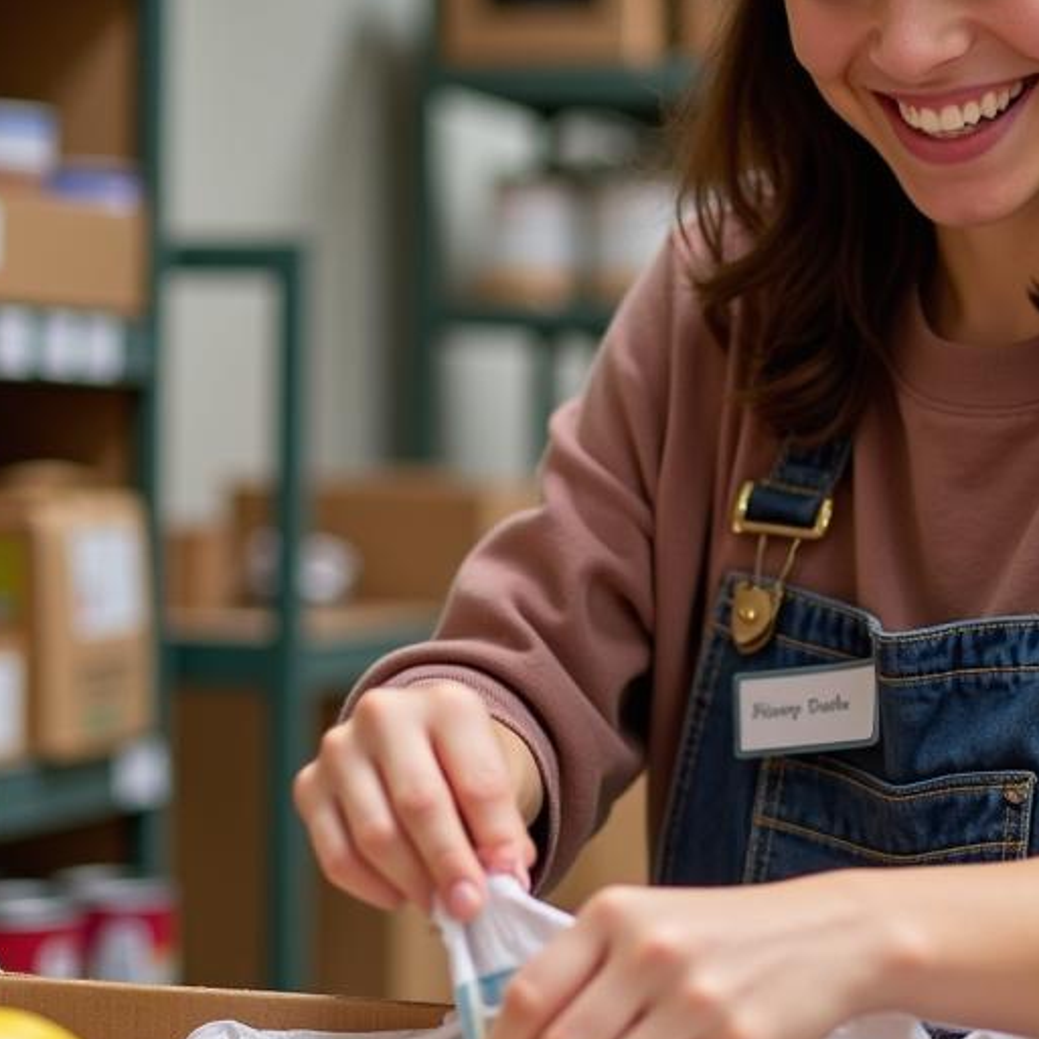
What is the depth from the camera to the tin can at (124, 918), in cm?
334.0
